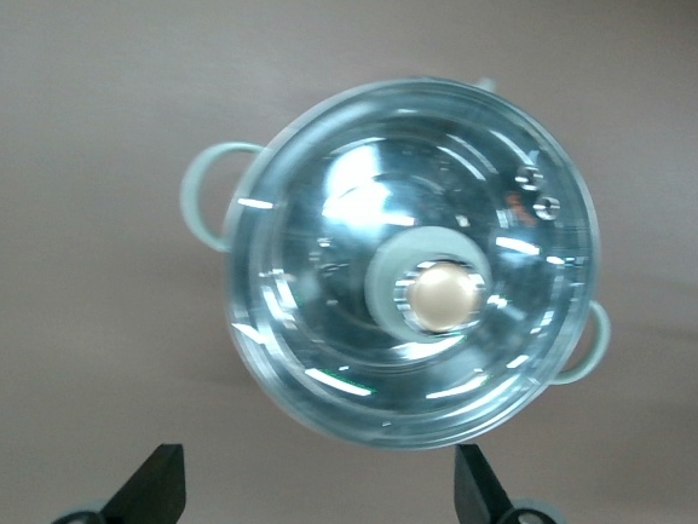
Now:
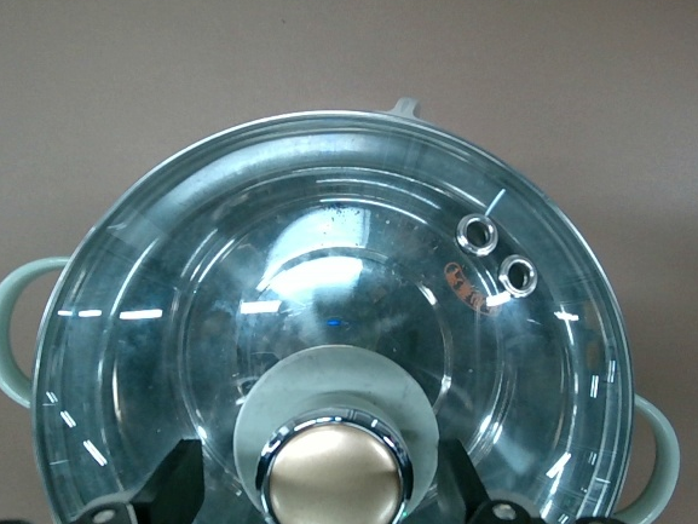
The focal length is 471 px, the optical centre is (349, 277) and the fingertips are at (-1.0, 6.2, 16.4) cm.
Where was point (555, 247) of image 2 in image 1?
[571, 195]
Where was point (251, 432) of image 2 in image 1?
[389, 269]
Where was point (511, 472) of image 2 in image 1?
[511, 319]
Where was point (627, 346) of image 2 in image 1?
[597, 265]
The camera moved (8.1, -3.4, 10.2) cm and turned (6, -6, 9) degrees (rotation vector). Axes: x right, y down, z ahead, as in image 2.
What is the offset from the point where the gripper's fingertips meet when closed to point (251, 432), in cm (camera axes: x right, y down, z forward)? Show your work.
In image 1: (389, 269)
Lens distortion: small
Without the rotation = (389, 269) rotated by (-6, 6, -9) degrees = (441, 308)
Shift in x = 441 - 251 = 190 px
Pixels from centre = 441 - 349 = 92 px
Depth = (focal length * move right - pixels from centre * move ahead) / shift = (471 * 8.1 - 92 * 10.2) / 190 = (3815.1 - 938.4) / 190 = 2876.7 / 190 = 15.1 cm
Right of the camera = (x - centre x) * depth / focal length = (251 - 349) * 15.1 / 471 = -3.1 cm
Down from the camera = (y - centre y) * depth / focal length = (432 - 277) * 15.1 / 471 = 5.0 cm
Offset = (right, down, depth) - fingertips = (-3.1, 5.0, 15.1) - (-1.0, 6.2, 16.4) = (-2.1, -1.2, -1.3) cm
Is that point where the fingertips would close? maybe
